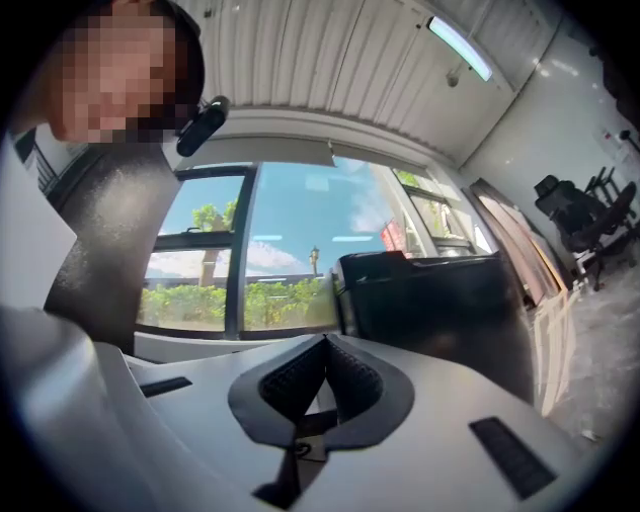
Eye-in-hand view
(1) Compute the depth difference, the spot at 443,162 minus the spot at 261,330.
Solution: ~133.0 cm
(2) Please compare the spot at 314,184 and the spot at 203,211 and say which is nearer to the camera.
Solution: the spot at 203,211
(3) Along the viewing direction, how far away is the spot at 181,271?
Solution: ~86.2 cm
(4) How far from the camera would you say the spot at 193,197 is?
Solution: ~114.9 cm
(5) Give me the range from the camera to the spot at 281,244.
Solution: ~110.3 cm
